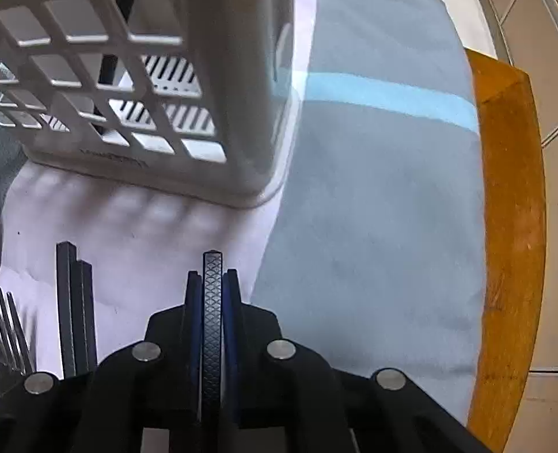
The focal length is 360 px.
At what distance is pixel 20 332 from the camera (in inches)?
4.77

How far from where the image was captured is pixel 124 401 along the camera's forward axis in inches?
2.24

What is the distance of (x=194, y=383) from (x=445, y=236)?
0.343 feet

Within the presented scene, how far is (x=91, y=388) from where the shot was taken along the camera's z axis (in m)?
0.059

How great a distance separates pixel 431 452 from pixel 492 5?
3.617 feet

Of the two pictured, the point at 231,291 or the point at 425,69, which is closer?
the point at 231,291

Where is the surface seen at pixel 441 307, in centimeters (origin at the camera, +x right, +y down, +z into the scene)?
(6.2, 3.1, 12.1)

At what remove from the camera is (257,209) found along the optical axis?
13.6cm

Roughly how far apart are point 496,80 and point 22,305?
274mm

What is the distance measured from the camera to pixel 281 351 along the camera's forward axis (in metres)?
0.078

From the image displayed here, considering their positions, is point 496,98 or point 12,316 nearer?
point 12,316

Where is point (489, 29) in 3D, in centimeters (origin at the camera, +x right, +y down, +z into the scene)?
(62.6, -51.7, 75.8)

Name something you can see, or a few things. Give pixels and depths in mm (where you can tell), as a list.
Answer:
- black textured utensil handle [212,337]: 119 mm
- white slotted caddy [81,9]
- table [513,187]: 147 mm

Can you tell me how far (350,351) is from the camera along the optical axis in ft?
0.391

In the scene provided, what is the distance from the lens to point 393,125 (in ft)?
0.455

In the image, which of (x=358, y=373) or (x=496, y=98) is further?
(x=496, y=98)

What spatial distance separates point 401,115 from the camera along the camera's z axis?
0.457 ft
